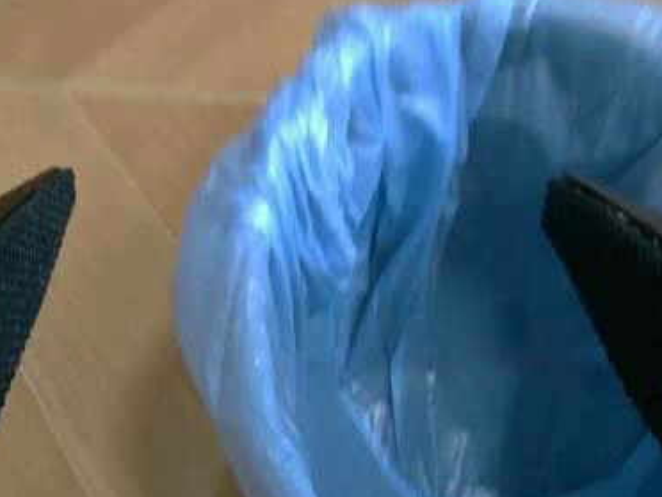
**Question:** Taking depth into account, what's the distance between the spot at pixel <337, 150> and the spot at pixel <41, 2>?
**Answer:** 43.1 cm or so.

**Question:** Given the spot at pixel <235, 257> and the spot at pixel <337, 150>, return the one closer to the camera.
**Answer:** I'd say the spot at pixel <235, 257>.

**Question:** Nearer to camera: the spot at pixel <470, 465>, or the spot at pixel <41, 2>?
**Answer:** Should be the spot at pixel <470, 465>.

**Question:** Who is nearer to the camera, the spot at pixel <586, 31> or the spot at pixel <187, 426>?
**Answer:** The spot at pixel <586, 31>.

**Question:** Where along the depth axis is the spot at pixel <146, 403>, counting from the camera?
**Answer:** The spot at pixel <146, 403> sits about 39.8 cm away.

